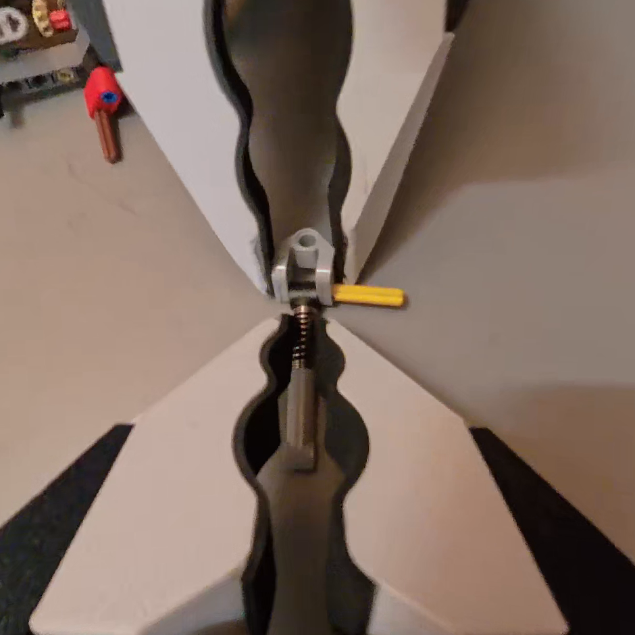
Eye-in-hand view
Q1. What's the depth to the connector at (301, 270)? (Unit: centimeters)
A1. 15.6 centimeters

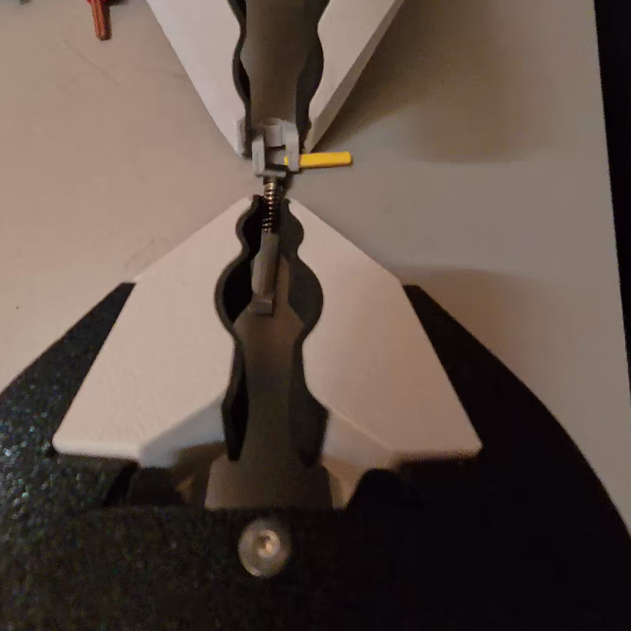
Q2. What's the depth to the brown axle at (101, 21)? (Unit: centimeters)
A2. 14.4 centimeters

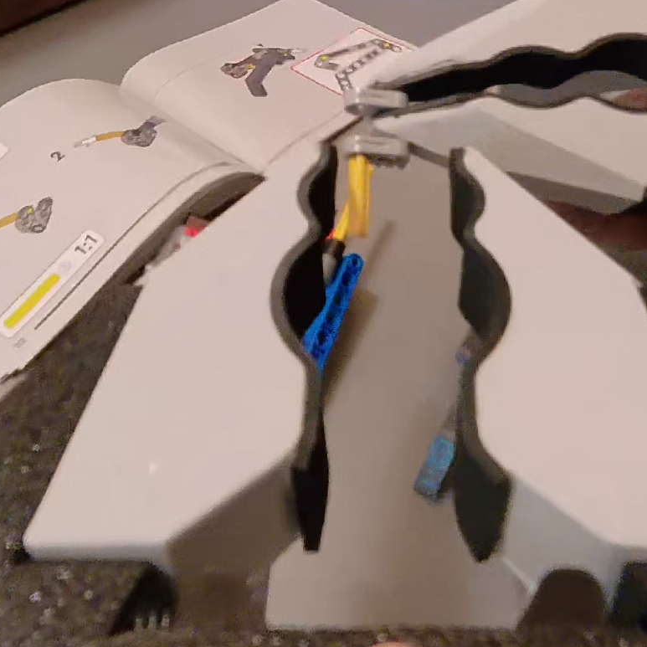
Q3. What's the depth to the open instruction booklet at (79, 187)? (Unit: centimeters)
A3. 26.8 centimeters

